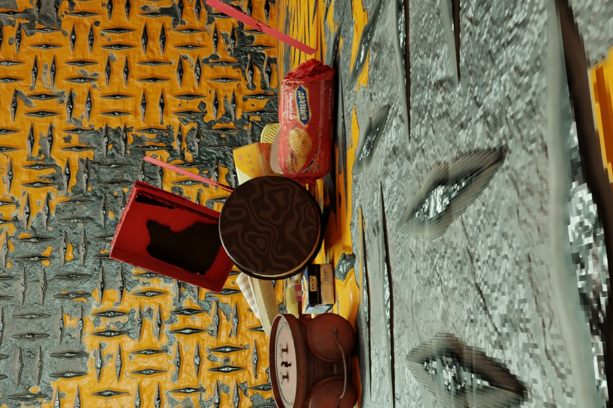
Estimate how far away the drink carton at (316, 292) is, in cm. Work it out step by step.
Edge pixels: (317, 263), (318, 314)
Physical size ≈ 7.9 cm
Size in pixels = sqrt((318 - 317)^2 + (314 - 263)^2) = 51 px
Focal length ≈ 560 px
Distance from the camera = focal length * physical size / size in pixels = 560 * 7.9 / 51 = 86.7 cm
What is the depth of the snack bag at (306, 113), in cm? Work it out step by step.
Edge pixels: (310, 59), (304, 184)
Physical size ≈ 17.7 cm
Size in pixels = sqrt((310 - 304)^2 + (184 - 59)^2) = 125 px
Distance from the camera = focal length * physical size / size in pixels = 560 * 17.7 / 125 = 79.3 cm
